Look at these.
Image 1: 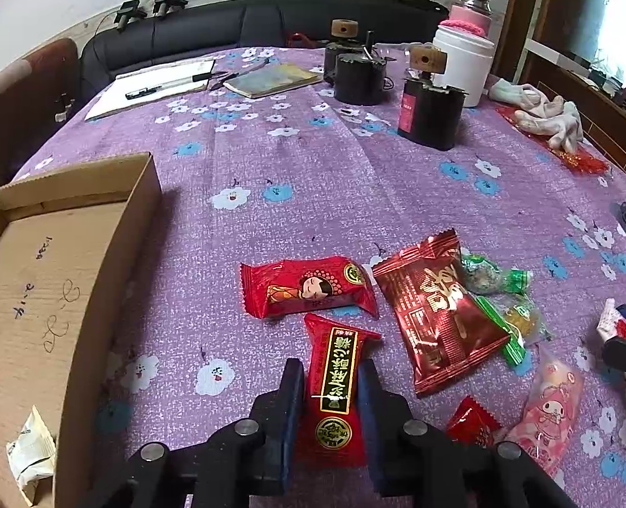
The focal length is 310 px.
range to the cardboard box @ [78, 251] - 0.17 m
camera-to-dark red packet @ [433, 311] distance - 0.14 m
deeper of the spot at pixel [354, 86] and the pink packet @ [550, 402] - the spot at pixel [354, 86]
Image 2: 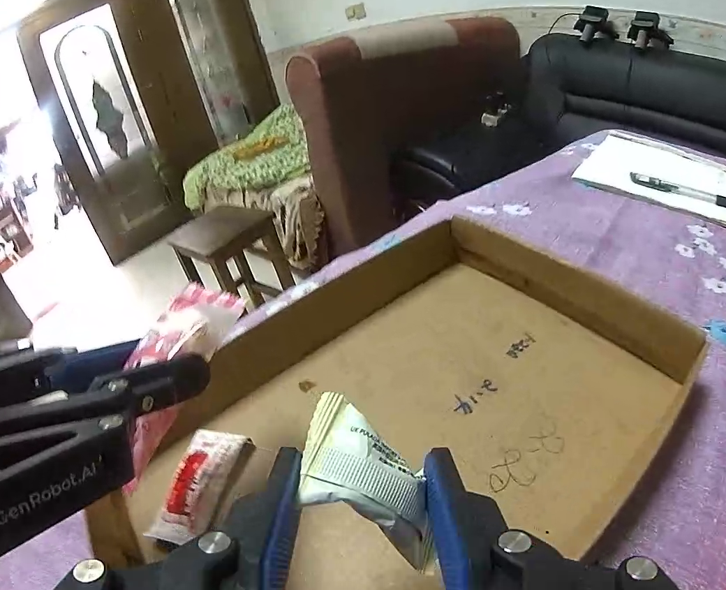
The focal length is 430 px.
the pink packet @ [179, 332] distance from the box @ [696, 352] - 0.26 m
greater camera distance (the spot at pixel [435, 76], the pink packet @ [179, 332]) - the spot at pixel [435, 76]
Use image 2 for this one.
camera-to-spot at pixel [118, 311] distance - 2.10 m
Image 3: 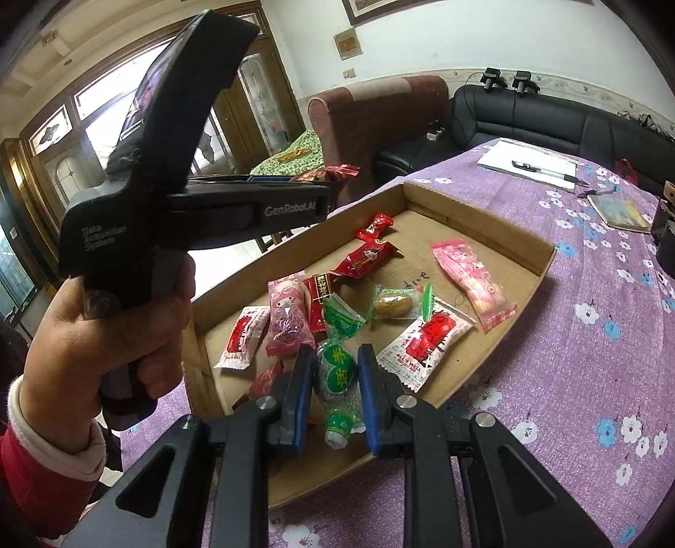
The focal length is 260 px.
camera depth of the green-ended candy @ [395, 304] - 0.19 m
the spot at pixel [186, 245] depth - 0.08 m
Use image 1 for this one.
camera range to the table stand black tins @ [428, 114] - 0.24 m
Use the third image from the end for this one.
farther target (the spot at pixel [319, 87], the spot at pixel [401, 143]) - the spot at pixel [319, 87]
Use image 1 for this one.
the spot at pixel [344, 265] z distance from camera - 0.15 m
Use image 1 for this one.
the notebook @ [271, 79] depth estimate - 0.36 m
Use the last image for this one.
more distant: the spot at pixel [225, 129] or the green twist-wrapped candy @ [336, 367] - the spot at pixel [225, 129]
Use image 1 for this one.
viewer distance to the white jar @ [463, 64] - 0.31 m
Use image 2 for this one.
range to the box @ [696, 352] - 0.18 m
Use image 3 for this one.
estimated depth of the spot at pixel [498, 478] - 0.04 m
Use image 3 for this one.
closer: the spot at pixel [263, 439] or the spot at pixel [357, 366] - the spot at pixel [263, 439]
